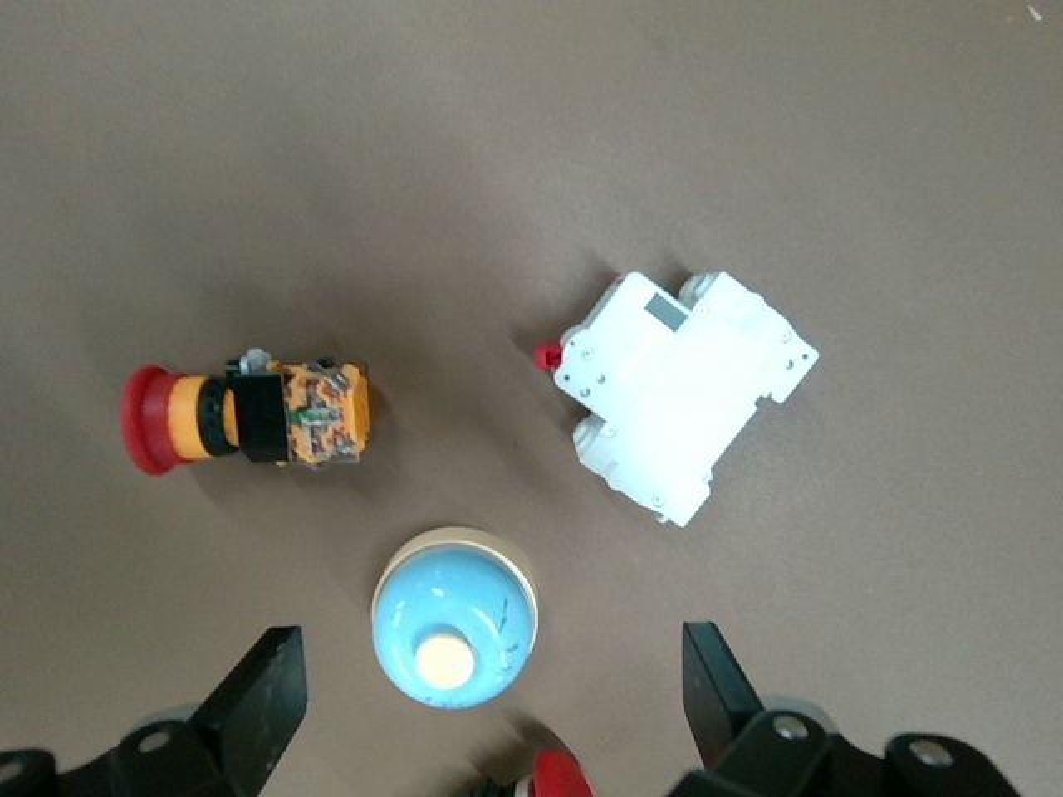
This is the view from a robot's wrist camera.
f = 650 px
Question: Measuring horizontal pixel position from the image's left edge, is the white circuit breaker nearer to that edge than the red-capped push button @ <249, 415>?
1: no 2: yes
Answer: 1

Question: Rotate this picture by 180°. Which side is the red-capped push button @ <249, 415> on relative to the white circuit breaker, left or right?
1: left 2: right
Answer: 2

